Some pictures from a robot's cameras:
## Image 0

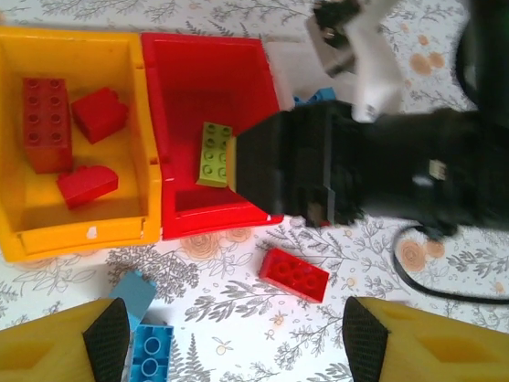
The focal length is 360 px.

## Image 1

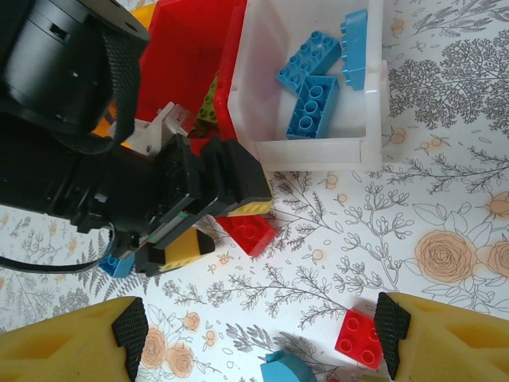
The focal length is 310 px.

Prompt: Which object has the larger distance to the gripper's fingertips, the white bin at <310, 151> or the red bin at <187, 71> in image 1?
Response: red bin

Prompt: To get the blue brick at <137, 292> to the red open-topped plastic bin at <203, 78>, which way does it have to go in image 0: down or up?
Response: up

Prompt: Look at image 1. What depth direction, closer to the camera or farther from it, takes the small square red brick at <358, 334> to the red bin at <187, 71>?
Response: farther

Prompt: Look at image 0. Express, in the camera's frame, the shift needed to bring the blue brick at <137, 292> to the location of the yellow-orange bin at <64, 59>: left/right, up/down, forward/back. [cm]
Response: 6.8 left, 19.7 up, 1.7 forward

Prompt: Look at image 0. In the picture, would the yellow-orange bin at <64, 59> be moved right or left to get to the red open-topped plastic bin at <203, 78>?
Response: right

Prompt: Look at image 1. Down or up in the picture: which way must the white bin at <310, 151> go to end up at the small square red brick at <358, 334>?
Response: down

